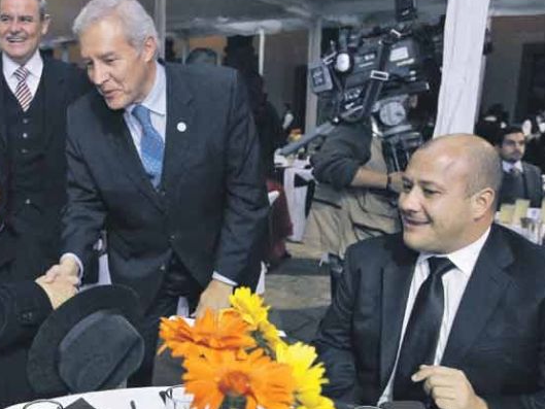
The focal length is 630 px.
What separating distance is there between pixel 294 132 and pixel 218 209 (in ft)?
7.84

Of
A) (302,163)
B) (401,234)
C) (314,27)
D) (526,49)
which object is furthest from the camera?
(302,163)

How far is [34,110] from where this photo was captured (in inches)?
91.1

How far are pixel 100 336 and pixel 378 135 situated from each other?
147cm

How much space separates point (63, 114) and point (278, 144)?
2396 mm

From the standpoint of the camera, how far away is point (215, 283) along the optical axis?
207cm

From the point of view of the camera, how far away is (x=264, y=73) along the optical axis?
176 inches

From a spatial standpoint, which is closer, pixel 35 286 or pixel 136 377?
pixel 35 286

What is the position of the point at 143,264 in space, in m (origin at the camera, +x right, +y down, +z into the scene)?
(-0.44, 0.20, 2.10)

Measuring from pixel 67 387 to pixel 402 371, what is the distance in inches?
34.5

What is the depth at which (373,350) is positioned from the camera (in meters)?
1.74

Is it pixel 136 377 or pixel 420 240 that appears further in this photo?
pixel 136 377

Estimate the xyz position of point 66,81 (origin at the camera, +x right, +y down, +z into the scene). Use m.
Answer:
(-0.79, -0.47, 2.34)

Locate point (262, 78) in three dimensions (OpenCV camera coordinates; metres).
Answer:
(-0.07, -0.82, 4.06)

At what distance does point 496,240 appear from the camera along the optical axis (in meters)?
1.67

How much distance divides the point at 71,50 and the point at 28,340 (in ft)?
5.62

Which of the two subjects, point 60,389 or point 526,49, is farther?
point 526,49

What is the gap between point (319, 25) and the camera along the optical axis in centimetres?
308

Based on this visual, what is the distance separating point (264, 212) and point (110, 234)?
0.54m

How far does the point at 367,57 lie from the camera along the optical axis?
247 centimetres

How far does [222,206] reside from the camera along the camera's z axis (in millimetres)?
2130

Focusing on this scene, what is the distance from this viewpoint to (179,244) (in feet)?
6.86

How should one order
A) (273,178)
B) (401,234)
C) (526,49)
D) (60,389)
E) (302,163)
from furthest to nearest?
1. (302,163)
2. (273,178)
3. (526,49)
4. (401,234)
5. (60,389)
